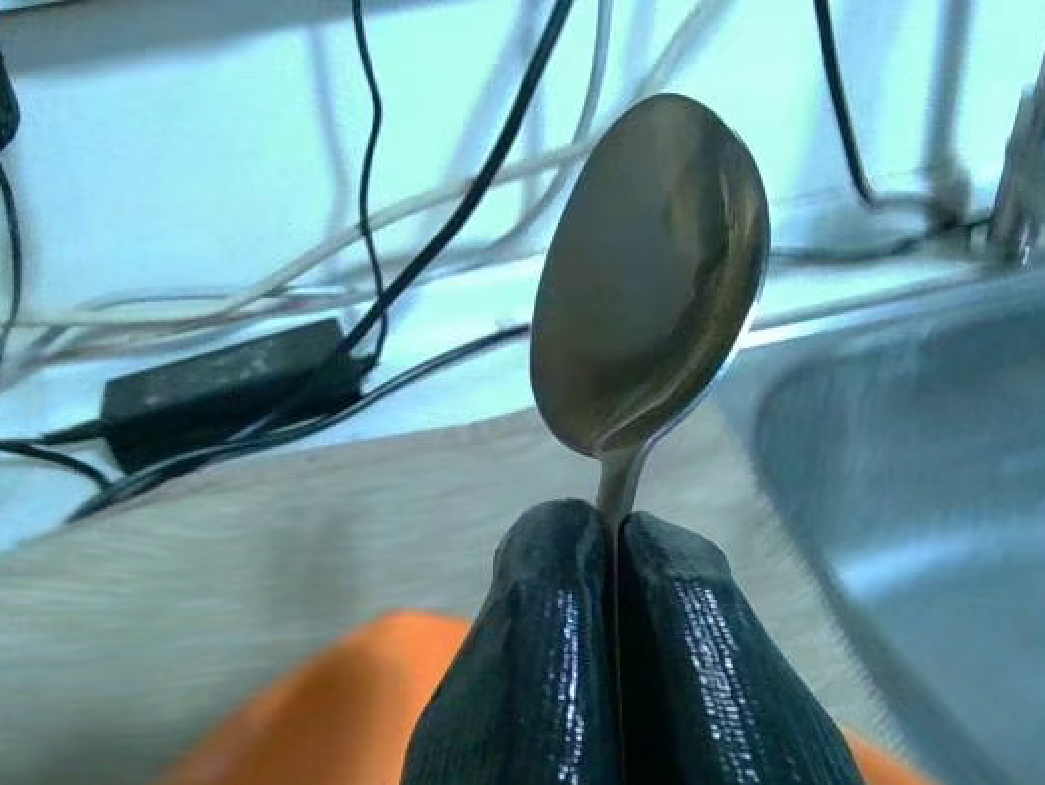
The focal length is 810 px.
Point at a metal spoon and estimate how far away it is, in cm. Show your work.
Location: (652, 277)
Edge pixels: (565, 444), (724, 126)
Span in the image = √((724 − 565)² + (444 − 126)²) = 356 px
Actual span ≈ 5.3 cm
Depth = focal length × actual span ÷ span in the image = 810 × 5.3 ÷ 356 = 12.1 cm
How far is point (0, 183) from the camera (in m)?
0.387
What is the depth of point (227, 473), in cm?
39.4
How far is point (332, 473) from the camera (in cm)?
38.3
